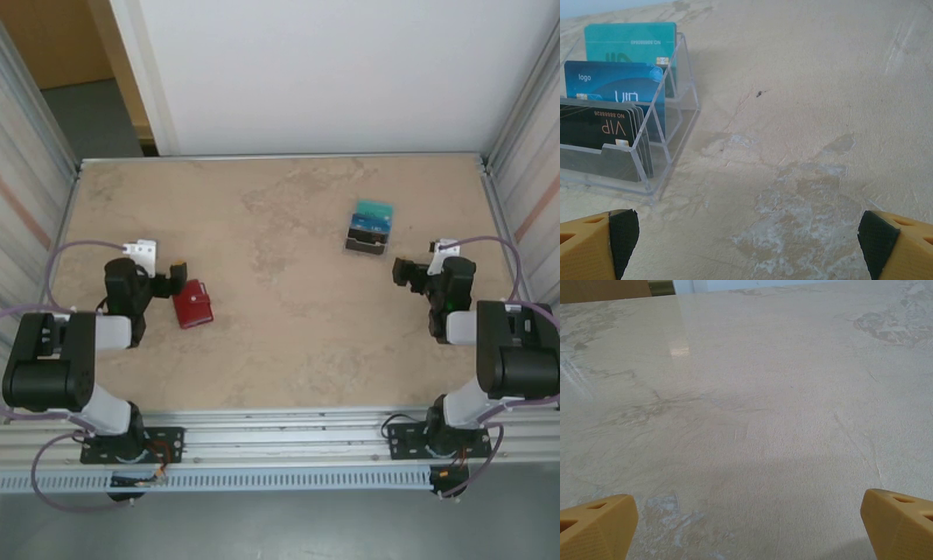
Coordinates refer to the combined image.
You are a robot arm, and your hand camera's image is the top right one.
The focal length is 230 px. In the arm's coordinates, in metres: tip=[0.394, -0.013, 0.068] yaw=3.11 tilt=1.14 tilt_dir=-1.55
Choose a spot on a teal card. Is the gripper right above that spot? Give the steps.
Teal card: at (630, 44)
Spot straight below the gripper: (757, 252)
Offset right in the image ≈ -0.093 m
Offset up in the image ≈ 0.140 m
Image right, in the arm's axes = (cos(yaw), sin(yaw)) = (cos(3.11), sin(3.11)) = (-1.000, 0.032)
Image up, in the arm's axes = (-sin(yaw), cos(yaw)) = (-0.032, -1.000)
Move = offset right · image right + offset up · image up = -0.093 · (-1.000, 0.032) + 0.140 · (-0.032, -1.000) = (0.089, -0.143) m
New position = tip + move = (0.394, -0.013) + (0.089, -0.143) = (0.483, -0.156) m
Length of the move = √(0.089² + (-0.143)²) = 0.168 m
Lined up (within 0.02 m)? 0.168 ≥ 0.02, so no
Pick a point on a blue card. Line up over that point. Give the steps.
Blue card: at (615, 87)
Spot straight below the gripper: (757, 252)
Offset right in the image ≈ -0.102 m
Offset up in the image ≈ 0.106 m
Image right, in the arm's axes = (cos(yaw), sin(yaw)) = (cos(3.11), sin(3.11)) = (-1.000, 0.032)
Image up, in the arm's axes = (-sin(yaw), cos(yaw)) = (-0.032, -1.000)
Move = offset right · image right + offset up · image up = -0.102 · (-1.000, 0.032) + 0.106 · (-0.032, -1.000) = (0.099, -0.109) m
New position = tip + move = (0.394, -0.013) + (0.099, -0.109) = (0.493, -0.122) m
Length of the move = √(0.099² + (-0.109)²) = 0.147 m
Lined up to begin with (within 0.02 m)? 0.147 ≥ 0.02, so no
